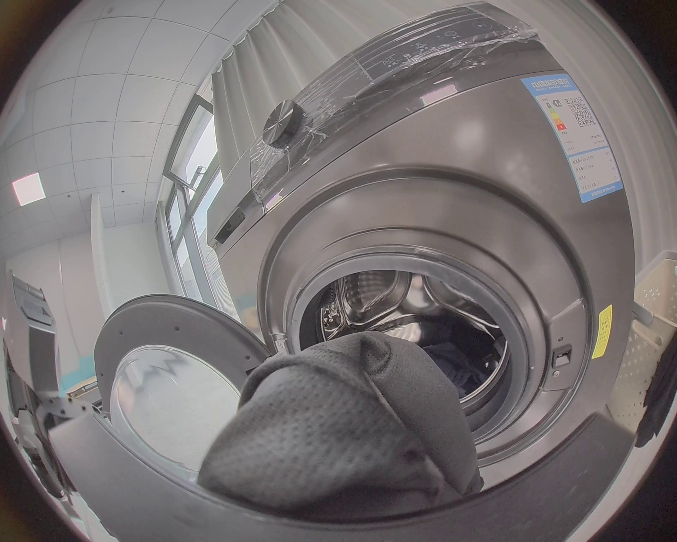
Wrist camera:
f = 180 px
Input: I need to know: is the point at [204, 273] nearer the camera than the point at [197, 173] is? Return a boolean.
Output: false
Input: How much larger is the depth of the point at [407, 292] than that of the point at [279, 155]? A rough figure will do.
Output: 26 centimetres
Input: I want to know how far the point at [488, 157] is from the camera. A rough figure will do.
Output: 10 centimetres
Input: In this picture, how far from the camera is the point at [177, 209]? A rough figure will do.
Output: 232 centimetres
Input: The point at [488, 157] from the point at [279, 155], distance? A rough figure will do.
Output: 20 centimetres
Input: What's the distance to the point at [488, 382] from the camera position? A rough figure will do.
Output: 20 centimetres
